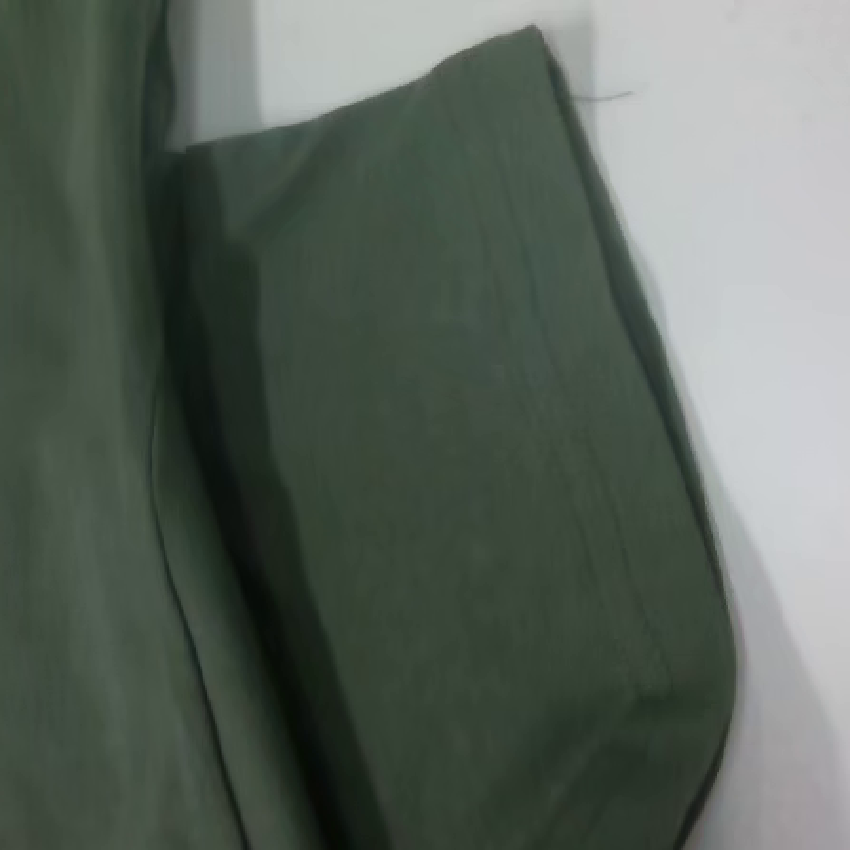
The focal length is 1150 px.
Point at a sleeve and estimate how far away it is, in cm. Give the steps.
Position in the image: (457, 478)
Endpoints: (253, 588), (685, 435)
Size in the image = sqrt((685 - 253)^2 + (588 - 435)^2) = 458 px
Real size: about 8.7 cm
Depth = focal length * real size / size in the image = 1150 * 8.7 / 458 = 21.8 cm
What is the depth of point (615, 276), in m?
0.20
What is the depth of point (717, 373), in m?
0.19
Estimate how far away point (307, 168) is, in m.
0.24
